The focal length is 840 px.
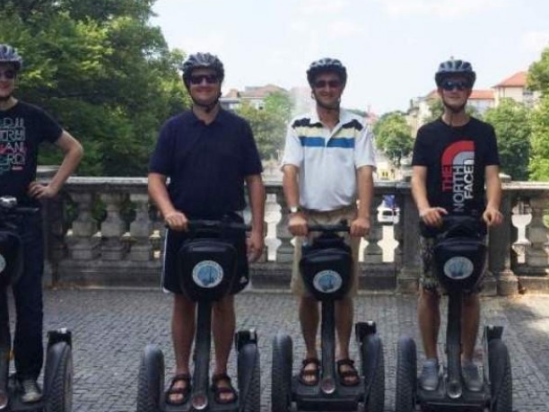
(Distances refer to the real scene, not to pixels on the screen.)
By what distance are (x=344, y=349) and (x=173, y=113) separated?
3611 centimetres

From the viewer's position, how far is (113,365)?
6291mm

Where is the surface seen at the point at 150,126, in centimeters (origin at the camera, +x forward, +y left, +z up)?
(3540, 519, 335)

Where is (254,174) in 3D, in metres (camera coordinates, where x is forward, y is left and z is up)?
(4.86, 0.12, 0.18)

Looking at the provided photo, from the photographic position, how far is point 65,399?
479 centimetres

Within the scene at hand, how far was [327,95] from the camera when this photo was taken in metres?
4.97

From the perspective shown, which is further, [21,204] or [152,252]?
[152,252]

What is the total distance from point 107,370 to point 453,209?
2835mm

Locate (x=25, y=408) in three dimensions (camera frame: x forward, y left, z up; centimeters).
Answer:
(474, 138, -112)

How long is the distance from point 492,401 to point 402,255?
13.5 feet

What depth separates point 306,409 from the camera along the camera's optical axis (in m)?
4.99

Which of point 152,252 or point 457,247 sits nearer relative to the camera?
point 457,247

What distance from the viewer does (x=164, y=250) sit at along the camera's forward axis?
4810mm

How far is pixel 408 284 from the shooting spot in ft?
28.8

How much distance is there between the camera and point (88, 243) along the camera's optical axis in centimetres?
944

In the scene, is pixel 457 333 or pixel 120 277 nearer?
pixel 457 333

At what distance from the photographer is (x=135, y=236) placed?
938 cm

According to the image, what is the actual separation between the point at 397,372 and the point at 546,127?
39.8 metres

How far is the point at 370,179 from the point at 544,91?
157 feet

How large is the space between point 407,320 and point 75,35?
25543 mm

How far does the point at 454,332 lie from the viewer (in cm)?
484
